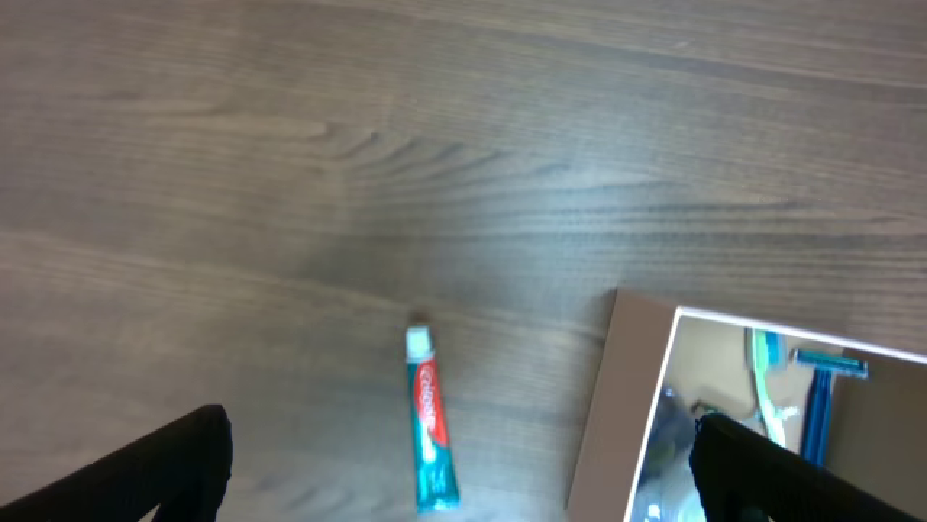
Input: Please say distance from gripper finger tip until the toothpaste tube. In centimeters, please.
Output: 29.9 cm.
